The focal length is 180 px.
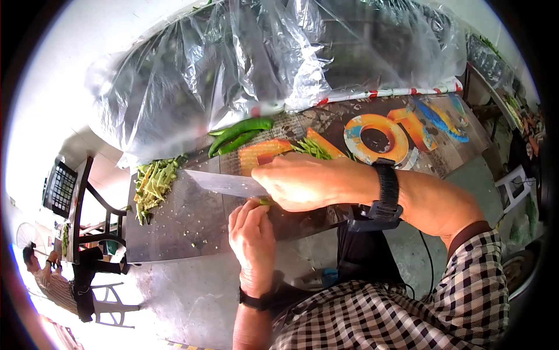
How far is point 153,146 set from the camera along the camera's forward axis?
0.419 meters

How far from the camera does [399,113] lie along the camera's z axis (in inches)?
13.80

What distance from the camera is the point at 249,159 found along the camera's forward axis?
14.29 inches

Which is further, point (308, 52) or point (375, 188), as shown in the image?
point (308, 52)

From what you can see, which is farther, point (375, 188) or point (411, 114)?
point (411, 114)

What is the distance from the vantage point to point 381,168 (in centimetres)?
15.9

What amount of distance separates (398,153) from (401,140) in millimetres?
42

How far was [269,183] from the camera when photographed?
0.208 meters

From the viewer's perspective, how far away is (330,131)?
358 mm

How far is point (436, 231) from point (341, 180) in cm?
14.2

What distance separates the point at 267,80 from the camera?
33.7 centimetres

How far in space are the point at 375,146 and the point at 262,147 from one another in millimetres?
238

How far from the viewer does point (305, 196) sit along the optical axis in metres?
0.181

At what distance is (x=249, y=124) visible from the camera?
37.0 centimetres

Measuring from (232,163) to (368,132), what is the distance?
298 millimetres

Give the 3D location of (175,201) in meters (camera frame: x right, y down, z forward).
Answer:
(-0.232, 0.047, 0.354)

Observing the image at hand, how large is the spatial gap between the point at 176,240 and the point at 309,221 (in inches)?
10.56

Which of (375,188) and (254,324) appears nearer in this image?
(375,188)

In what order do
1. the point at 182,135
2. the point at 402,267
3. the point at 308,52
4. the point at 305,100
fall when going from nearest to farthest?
the point at 308,52, the point at 305,100, the point at 182,135, the point at 402,267

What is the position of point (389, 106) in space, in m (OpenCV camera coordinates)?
(0.284, -0.191, 0.365)

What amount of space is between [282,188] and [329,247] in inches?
34.78

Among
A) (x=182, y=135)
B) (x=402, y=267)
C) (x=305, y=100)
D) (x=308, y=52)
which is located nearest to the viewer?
(x=308, y=52)

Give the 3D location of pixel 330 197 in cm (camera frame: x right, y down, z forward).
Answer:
(5.0, 1.6, 16.6)
